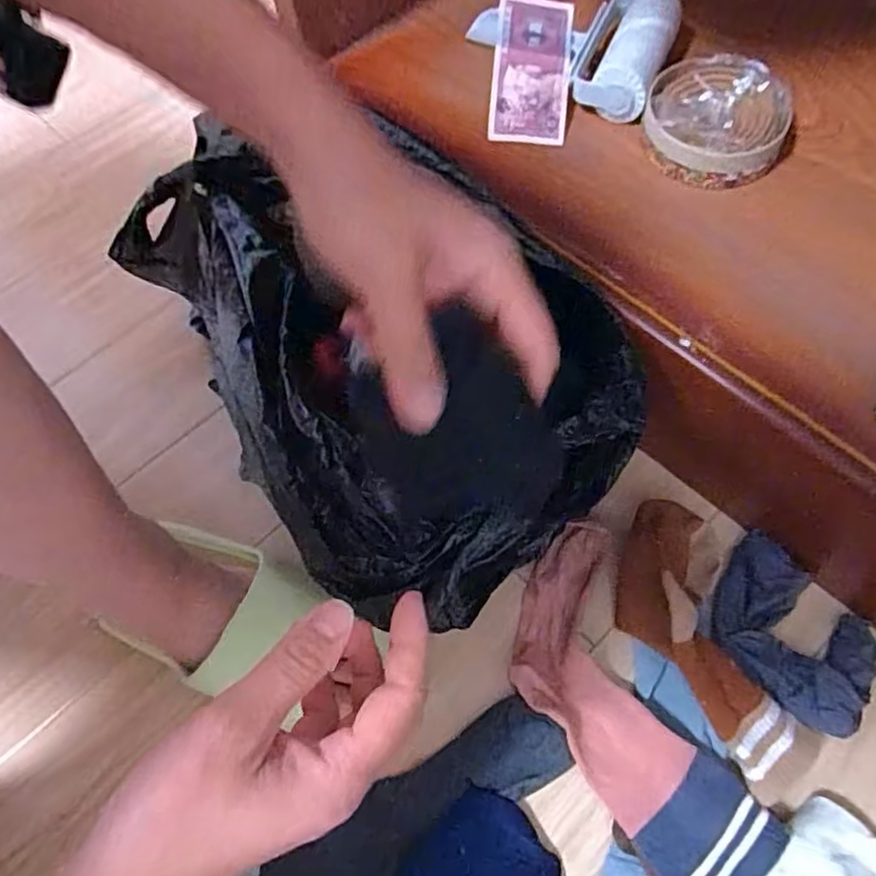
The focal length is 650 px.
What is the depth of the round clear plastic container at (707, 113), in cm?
48.1
